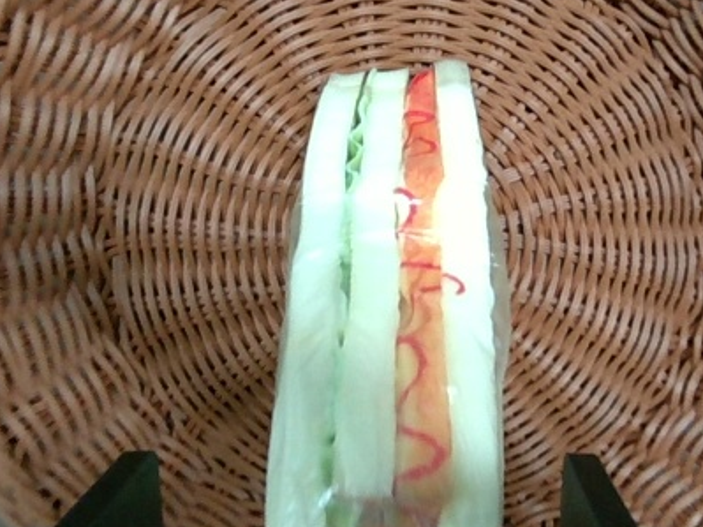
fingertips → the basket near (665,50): 6.9in
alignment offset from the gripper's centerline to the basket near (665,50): right: 4.0in; up: 4.2in
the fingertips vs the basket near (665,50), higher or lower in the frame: lower
